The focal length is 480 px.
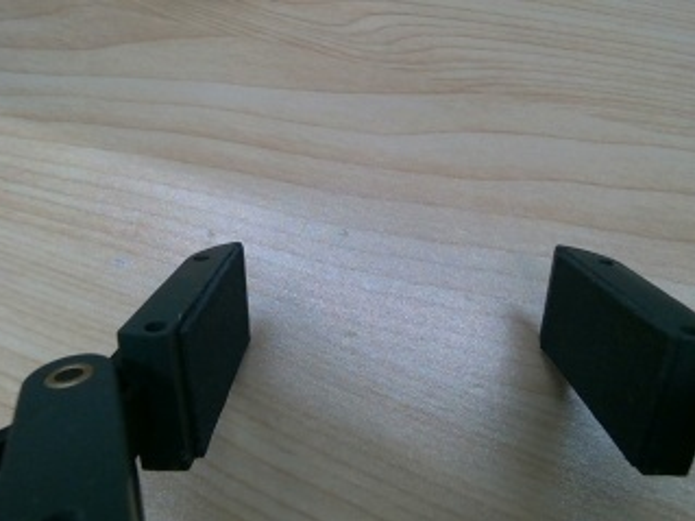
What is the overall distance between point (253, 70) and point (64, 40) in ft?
0.215

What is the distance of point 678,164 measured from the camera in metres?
0.127

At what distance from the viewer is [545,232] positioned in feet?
0.383

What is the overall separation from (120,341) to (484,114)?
0.376 ft

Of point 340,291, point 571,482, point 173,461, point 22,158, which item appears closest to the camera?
point 173,461

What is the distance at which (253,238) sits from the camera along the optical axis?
0.384 ft

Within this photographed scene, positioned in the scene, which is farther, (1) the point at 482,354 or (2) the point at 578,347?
(1) the point at 482,354

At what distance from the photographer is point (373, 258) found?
0.114m

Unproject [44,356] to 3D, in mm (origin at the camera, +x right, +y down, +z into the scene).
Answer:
(-66, 21, 103)

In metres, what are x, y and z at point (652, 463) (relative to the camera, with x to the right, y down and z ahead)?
(0.043, 0.029, 0.065)

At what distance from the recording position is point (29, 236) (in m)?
0.119

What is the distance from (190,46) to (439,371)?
127mm

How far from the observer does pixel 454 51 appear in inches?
5.92

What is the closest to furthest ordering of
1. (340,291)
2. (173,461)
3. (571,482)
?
(173,461), (571,482), (340,291)

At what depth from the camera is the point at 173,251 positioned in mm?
116

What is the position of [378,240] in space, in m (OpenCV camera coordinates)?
(0.008, -0.005, 0.116)

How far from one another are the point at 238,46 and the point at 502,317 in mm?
117

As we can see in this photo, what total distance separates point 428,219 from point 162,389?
7.7 centimetres

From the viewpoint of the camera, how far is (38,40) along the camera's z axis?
156mm

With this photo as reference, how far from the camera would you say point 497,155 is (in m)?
0.129

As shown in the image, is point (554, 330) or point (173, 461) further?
point (554, 330)

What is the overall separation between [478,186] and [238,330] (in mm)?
73

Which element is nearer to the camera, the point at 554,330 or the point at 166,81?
the point at 554,330
